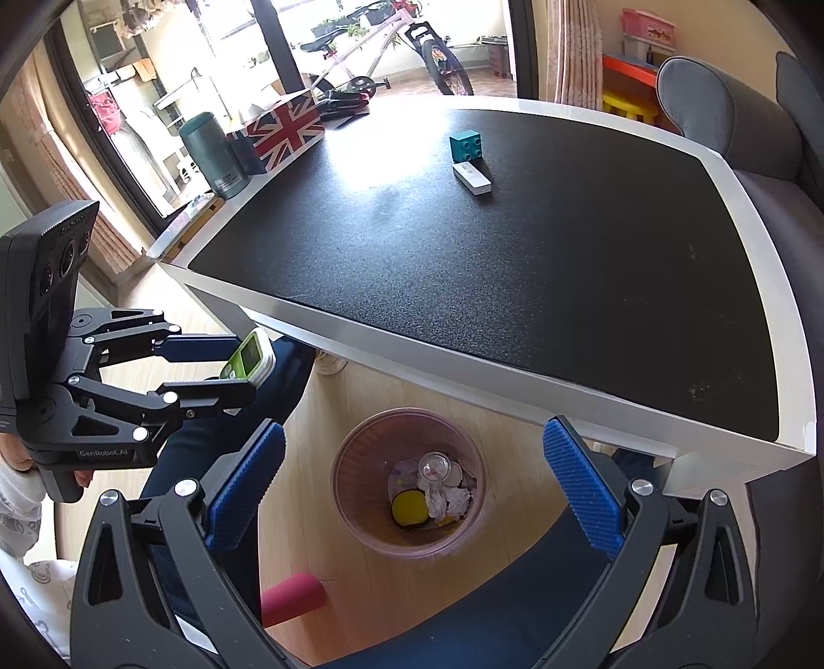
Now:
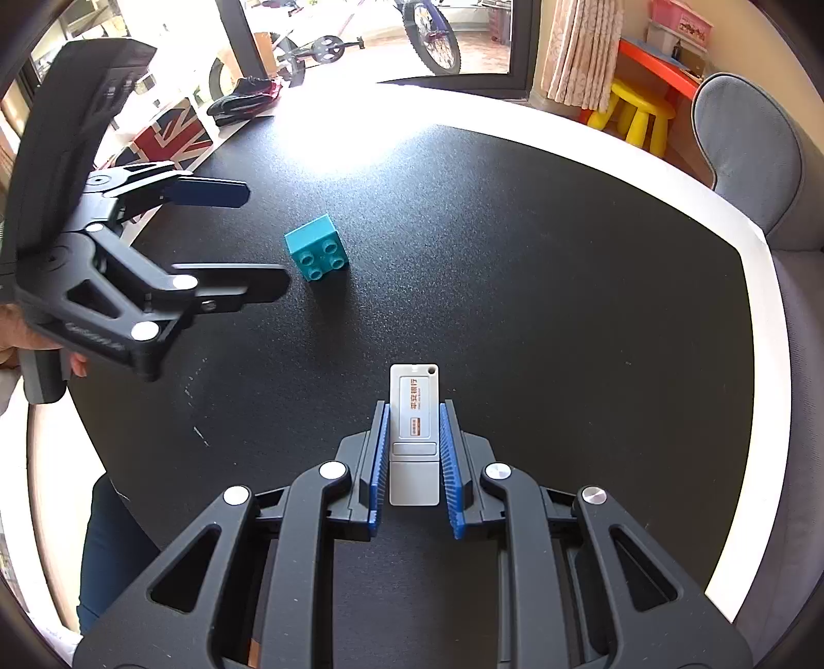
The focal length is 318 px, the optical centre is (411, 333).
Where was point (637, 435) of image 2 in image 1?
[658, 209]
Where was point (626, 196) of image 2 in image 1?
[617, 135]
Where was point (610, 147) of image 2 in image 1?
[603, 117]
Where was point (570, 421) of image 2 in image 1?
[620, 200]
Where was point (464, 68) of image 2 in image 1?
[477, 101]
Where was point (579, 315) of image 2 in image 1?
[606, 170]
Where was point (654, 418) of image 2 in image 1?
[664, 205]
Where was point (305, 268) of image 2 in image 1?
[462, 153]
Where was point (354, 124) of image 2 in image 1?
[445, 112]
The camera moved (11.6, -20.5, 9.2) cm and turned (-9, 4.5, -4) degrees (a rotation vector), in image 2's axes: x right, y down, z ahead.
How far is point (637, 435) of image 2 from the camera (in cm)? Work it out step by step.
In image 1: (658, 209)
Lens distortion: too large to triangulate
Depth ≈ 14.0 cm
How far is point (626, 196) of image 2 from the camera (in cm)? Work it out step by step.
In image 1: (617, 135)
Lens distortion: too large to triangulate
Depth ≈ 21.3 cm
